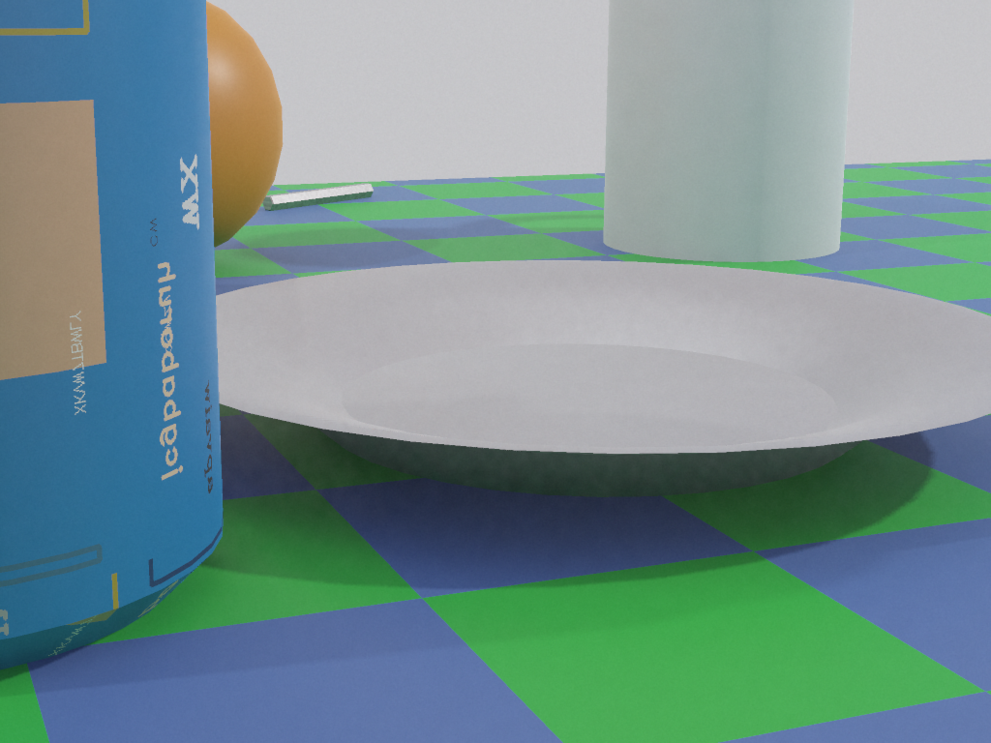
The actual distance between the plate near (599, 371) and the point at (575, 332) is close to 0.03 m.
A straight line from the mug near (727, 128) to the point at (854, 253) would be 0.06 m long.
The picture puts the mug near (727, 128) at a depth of 0.45 m.
